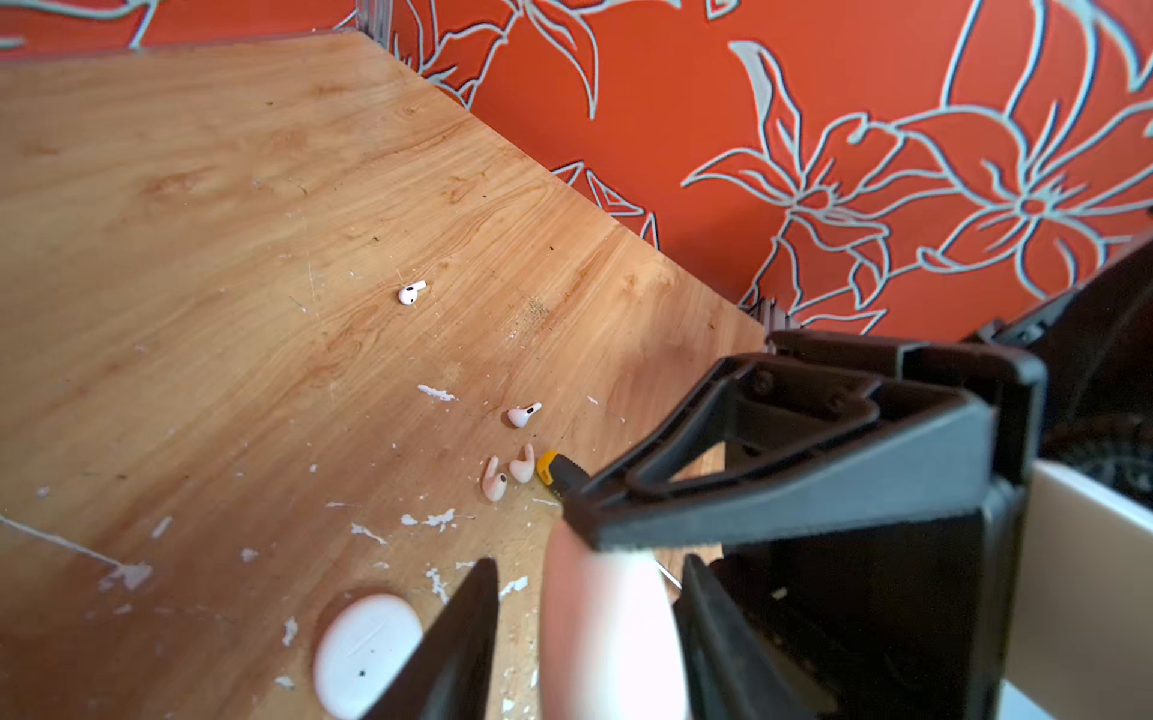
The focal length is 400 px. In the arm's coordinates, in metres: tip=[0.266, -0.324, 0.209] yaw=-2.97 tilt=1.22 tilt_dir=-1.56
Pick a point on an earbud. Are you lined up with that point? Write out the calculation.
Earbud: at (406, 293)
Going straight down, the gripper lands at: (582, 579)
Gap right in the picture ~ -0.085 m
Gap up in the picture ~ 0.239 m
Picture right, in the arm's axes = (cos(yaw), sin(yaw)) = (cos(-2.97), sin(-2.97)) = (-0.985, -0.171)
Picture up, in the arm's axes = (-sin(yaw), cos(yaw)) = (0.171, -0.985)
Move = gap right * picture right + gap up * picture up = -0.085 * (-0.985, -0.171) + 0.239 * (0.171, -0.985) = (0.125, -0.221) m
Target = tip + move = (0.266, -0.324) + (0.125, -0.221) = (0.391, -0.545) m
Length of the move = sqrt(0.125**2 + (-0.221)**2) = 0.254 m
Lined up (within 0.02 m)? 0.254 >= 0.02, so no
